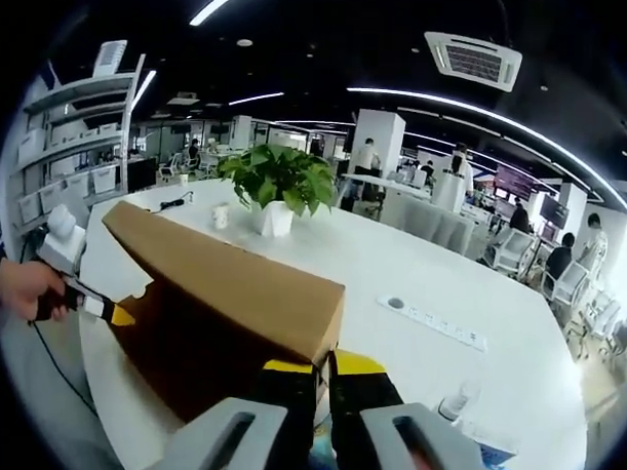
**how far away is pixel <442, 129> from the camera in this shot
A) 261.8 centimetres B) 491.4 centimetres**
B

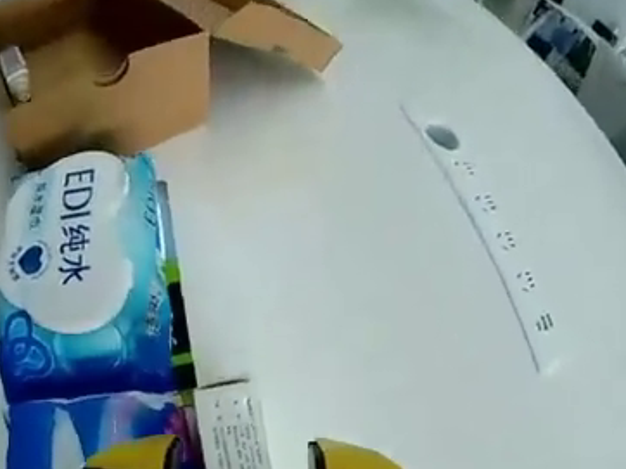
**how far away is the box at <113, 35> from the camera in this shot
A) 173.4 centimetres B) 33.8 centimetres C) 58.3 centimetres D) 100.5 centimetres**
B

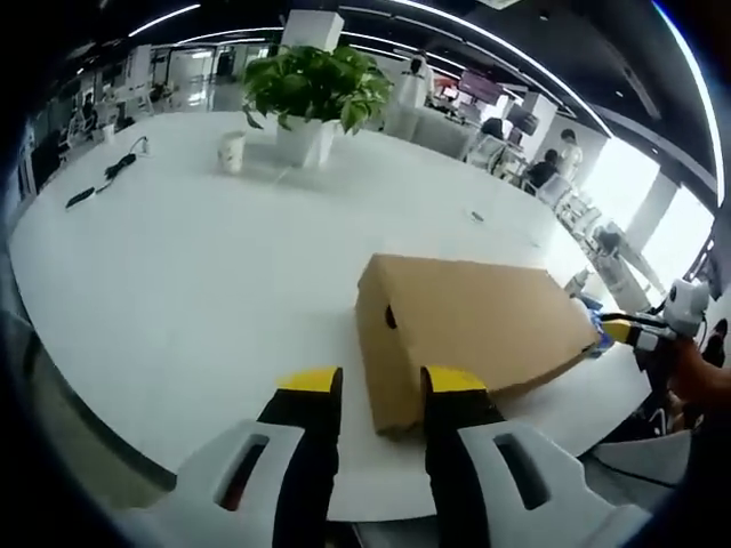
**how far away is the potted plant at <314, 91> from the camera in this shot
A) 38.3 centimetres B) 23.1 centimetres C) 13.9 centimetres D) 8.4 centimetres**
A

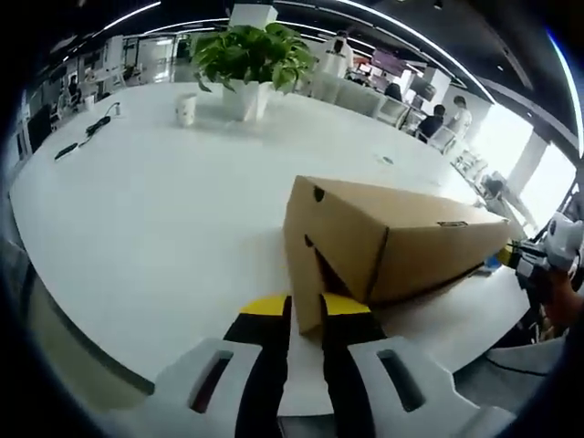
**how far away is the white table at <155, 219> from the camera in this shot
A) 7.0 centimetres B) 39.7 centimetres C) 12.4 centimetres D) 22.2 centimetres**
D

